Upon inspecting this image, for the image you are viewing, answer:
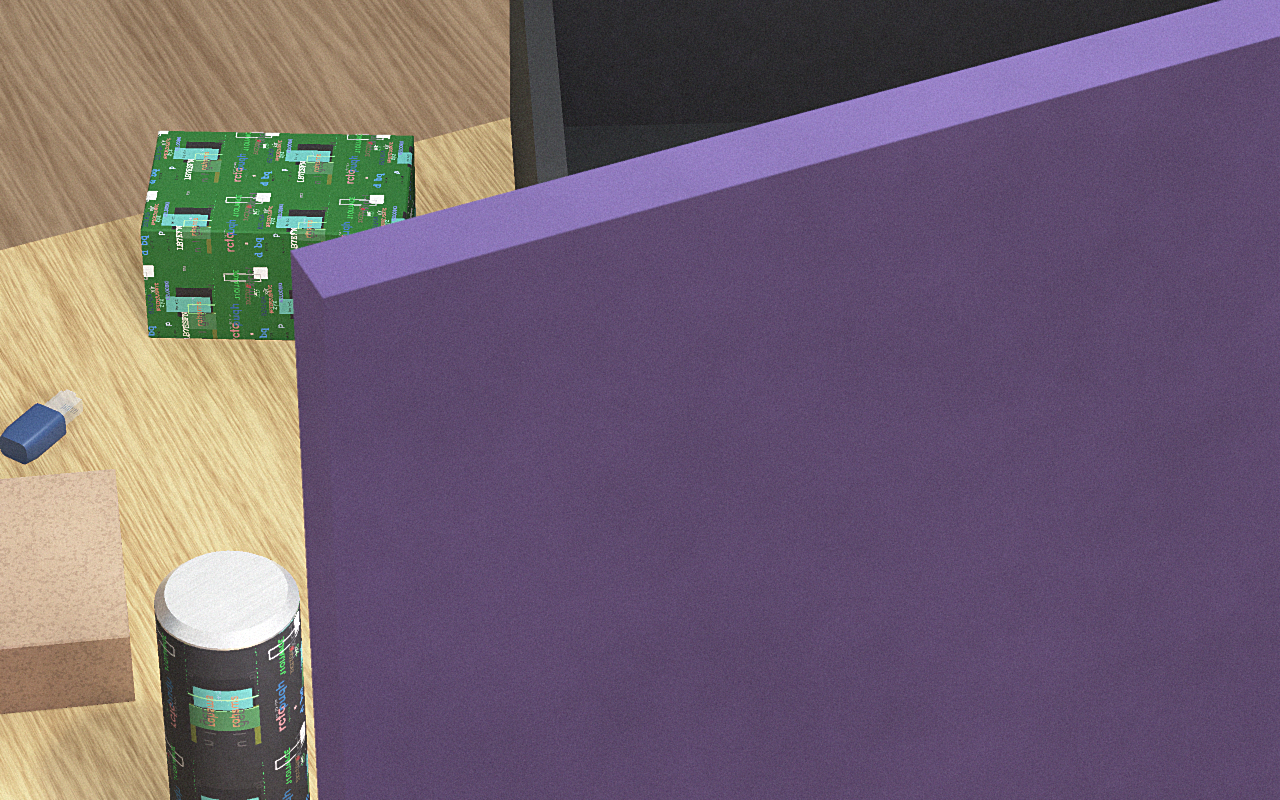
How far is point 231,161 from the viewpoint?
1749 millimetres

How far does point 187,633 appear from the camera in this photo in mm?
1399

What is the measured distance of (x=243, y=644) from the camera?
4.584 feet

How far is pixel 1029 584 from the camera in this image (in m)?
1.055

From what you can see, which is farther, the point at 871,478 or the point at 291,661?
the point at 291,661

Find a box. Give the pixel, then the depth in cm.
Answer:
[254, 219], 171.5 cm

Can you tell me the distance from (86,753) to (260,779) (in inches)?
4.93

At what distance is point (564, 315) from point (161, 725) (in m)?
0.673

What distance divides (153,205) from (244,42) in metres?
1.498

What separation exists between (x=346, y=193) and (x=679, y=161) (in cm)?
81.8

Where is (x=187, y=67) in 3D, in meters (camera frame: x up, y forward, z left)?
(0.272, 3.171, 0.371)

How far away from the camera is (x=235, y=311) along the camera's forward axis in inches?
68.33

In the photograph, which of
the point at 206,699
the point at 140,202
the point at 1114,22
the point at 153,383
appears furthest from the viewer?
the point at 140,202

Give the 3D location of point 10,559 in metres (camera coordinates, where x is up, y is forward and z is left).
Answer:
(-0.065, 1.573, 0.256)

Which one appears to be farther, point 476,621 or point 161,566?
point 161,566

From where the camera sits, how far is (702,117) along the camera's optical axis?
187.8cm

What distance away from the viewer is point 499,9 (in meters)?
3.245

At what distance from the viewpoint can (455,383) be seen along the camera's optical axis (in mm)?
916
